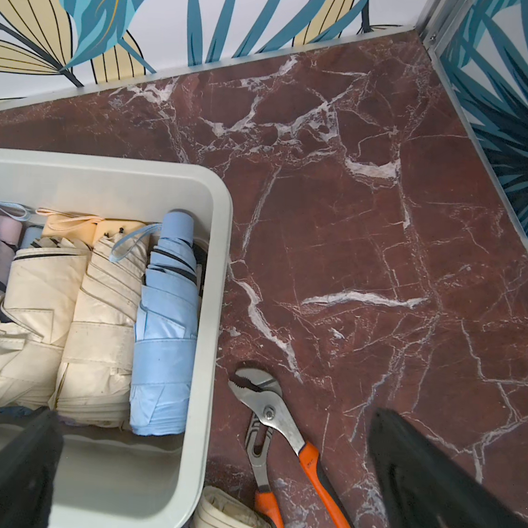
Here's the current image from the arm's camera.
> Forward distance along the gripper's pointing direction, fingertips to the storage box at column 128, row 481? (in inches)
2.4 inches.
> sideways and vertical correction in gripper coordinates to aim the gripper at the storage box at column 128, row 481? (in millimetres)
60 millimetres to the left, then 137 millimetres down.
